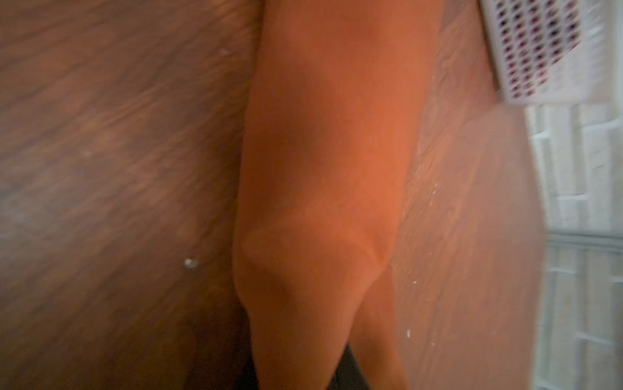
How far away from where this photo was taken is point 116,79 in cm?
6.7

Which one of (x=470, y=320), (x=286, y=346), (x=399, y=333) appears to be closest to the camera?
(x=286, y=346)

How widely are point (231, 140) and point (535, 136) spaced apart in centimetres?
70.0

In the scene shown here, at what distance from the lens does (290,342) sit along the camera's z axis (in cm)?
6.1

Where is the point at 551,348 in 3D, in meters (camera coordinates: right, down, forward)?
(0.529, 0.309, 0.465)

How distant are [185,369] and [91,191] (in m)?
0.07

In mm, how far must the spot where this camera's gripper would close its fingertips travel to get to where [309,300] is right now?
36

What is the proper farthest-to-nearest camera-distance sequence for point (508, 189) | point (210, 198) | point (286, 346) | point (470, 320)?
point (508, 189) > point (470, 320) > point (210, 198) > point (286, 346)

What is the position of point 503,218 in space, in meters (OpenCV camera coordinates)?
(0.327, 0.038, 0.357)

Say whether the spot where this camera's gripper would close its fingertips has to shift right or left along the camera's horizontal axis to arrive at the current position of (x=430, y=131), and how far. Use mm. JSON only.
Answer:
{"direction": "right", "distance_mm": 118}

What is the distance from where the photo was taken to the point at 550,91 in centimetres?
28.6

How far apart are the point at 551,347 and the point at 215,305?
73.3 cm

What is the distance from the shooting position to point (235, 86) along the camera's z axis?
8.8 centimetres

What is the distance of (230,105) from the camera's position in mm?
87

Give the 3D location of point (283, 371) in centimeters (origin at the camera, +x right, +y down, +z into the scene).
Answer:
(-0.6, 4.7, 6.2)

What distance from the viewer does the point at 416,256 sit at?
0.18 m

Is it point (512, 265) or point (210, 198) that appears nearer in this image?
point (210, 198)

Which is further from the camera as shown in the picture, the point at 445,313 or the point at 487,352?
the point at 487,352

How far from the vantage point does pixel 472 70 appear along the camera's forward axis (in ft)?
0.91

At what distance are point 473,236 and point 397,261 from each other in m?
0.17

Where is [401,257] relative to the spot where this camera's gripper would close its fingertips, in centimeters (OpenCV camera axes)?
(7.4, -0.5, 7.2)

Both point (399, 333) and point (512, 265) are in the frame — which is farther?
point (512, 265)

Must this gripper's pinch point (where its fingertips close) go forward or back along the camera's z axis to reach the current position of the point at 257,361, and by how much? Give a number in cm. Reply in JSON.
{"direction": "back", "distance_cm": 2.9}

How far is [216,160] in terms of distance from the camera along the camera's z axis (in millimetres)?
84

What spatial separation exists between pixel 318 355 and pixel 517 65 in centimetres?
41.4

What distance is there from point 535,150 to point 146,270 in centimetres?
75.6

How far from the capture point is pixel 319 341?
0.200ft
